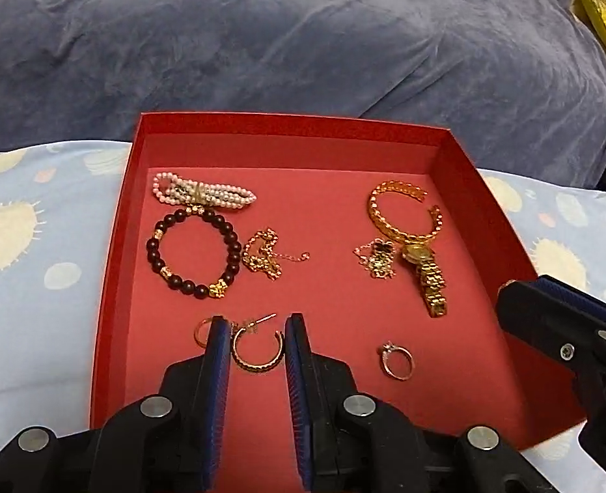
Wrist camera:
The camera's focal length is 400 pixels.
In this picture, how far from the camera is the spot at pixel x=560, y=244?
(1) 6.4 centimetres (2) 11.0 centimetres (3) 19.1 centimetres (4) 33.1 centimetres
4
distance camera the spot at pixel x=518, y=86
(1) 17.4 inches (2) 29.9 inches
2
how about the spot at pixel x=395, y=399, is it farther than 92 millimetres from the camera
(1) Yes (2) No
1
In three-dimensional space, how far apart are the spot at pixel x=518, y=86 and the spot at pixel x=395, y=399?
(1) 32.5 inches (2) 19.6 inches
1
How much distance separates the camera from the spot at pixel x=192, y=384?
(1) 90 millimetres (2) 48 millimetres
1
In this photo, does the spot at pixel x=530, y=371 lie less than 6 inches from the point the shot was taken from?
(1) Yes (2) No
2
